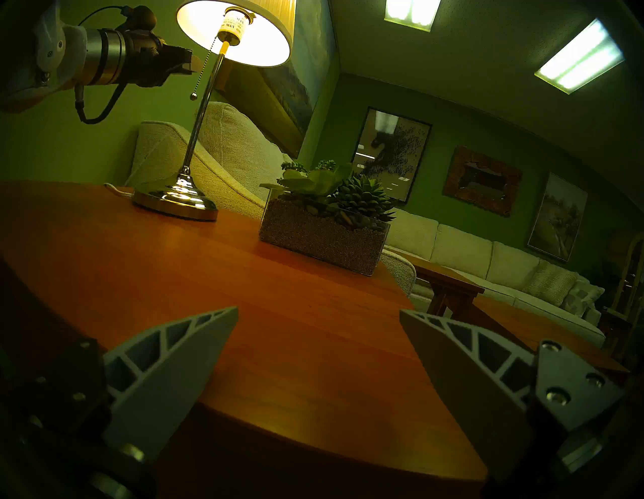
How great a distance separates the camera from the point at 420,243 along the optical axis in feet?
8.51

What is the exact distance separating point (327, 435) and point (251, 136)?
0.96m

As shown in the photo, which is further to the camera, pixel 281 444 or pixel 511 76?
pixel 511 76

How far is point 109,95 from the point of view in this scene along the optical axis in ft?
1.89

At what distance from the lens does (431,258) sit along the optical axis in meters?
2.57

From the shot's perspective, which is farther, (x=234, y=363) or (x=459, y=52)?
(x=459, y=52)

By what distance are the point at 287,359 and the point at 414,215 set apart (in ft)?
9.06

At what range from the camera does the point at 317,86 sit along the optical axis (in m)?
2.08

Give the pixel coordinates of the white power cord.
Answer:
(113, 187)

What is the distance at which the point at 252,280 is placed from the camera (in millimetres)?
233

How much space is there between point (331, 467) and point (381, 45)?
3083 millimetres

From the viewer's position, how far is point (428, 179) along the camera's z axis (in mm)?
2820

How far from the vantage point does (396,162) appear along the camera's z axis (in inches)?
111.18

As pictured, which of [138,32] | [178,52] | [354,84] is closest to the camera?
[138,32]

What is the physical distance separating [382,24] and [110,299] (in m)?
2.83

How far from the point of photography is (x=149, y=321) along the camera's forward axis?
12.6 centimetres

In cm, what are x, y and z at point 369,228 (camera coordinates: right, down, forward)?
(8.0, -2.8, 38.4)

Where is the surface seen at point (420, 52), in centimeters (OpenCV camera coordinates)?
(102.1, -192.9, 214.1)
